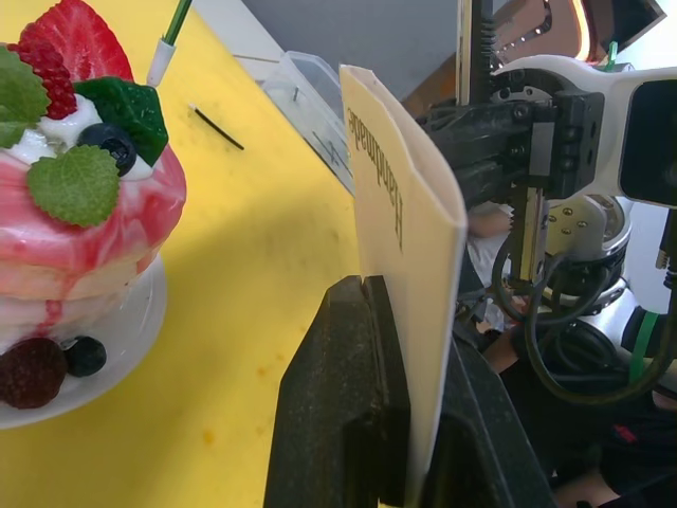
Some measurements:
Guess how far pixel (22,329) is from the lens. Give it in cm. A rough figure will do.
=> 12 centimetres
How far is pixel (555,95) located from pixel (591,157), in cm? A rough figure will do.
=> 3 centimetres
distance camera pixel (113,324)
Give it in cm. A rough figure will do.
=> 16 centimetres
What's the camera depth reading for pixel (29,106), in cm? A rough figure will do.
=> 10 centimetres
